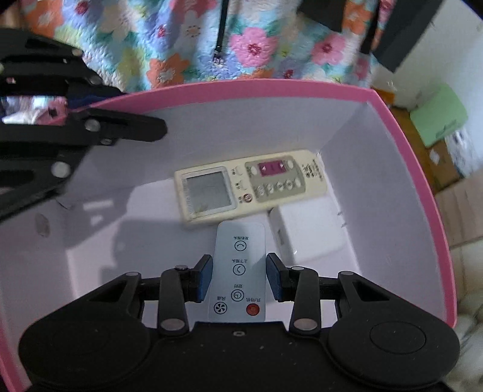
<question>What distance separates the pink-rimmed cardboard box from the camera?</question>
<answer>139 mm</answer>
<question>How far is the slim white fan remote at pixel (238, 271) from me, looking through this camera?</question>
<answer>138 mm</answer>
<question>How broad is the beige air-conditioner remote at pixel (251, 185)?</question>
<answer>53 mm</answer>
